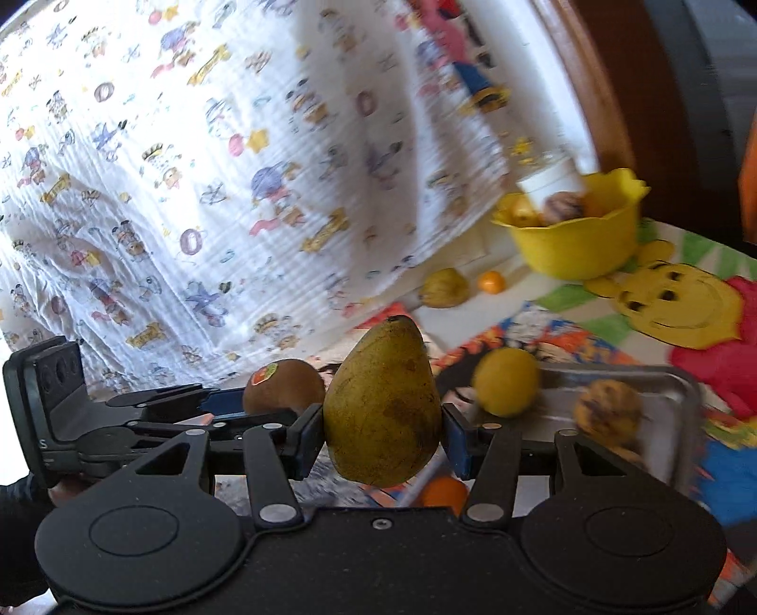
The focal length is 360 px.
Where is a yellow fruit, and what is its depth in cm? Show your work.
Pixel: (506, 379)
Edges: (505, 348), (505, 417)
Size in the image = 417 − 348 = 69 px
Actual size ≈ 5.7 cm
Depth = focal length × actual size ÷ size in the image = 360 × 5.7 ÷ 69 = 29.7 cm
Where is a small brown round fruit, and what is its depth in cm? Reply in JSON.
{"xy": [287, 383], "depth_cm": 22.7}
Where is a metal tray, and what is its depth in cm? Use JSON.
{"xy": [671, 434], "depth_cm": 18.1}
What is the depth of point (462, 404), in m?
0.33
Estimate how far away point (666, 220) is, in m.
0.43
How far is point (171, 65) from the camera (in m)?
0.32
